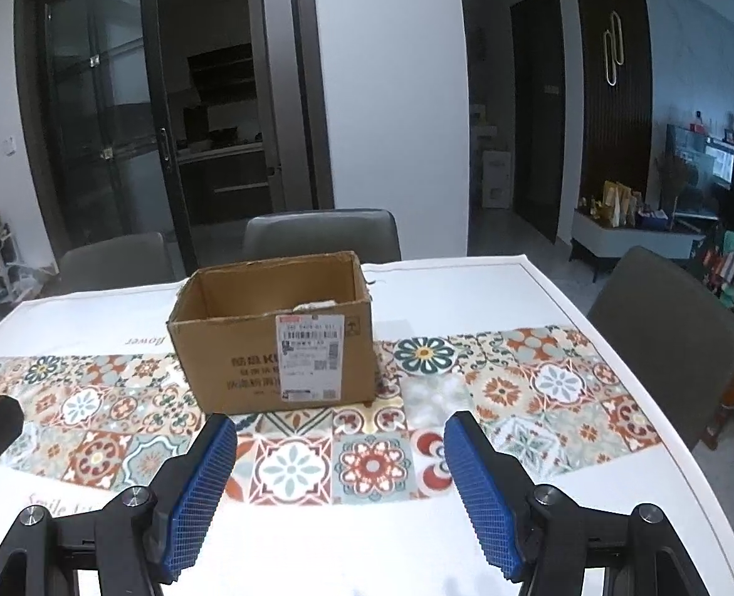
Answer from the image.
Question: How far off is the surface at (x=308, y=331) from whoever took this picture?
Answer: around 1.4 ft

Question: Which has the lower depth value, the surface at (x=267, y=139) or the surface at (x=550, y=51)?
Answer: the surface at (x=267, y=139)

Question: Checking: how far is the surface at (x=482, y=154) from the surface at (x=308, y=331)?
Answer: around 11.6 ft

